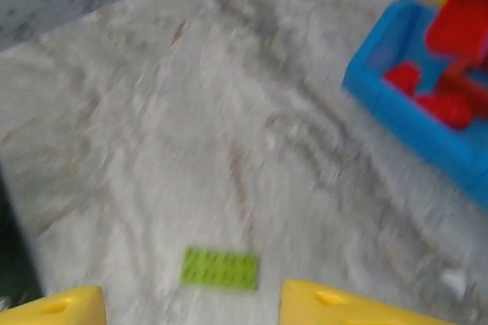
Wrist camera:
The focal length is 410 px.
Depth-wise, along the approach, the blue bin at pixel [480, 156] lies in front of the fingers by 22.2 cm.
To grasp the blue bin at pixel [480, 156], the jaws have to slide right.
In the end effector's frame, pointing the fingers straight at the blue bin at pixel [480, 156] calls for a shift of 23.5 cm right and 7.5 cm down.
